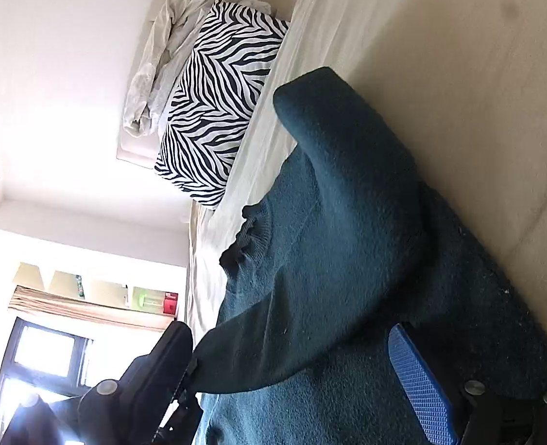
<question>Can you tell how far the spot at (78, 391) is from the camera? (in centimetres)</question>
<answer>I'd estimate 212.8 cm.</answer>
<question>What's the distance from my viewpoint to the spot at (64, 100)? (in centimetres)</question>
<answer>Roughly 166.7 cm.</answer>
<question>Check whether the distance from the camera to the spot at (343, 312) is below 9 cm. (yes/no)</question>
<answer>no</answer>
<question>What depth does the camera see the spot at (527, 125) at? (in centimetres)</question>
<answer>Maybe 9.0 cm.</answer>
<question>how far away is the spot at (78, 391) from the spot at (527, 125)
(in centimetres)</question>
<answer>I'd say 328.1 cm.</answer>
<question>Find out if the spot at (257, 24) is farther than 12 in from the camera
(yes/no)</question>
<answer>yes</answer>
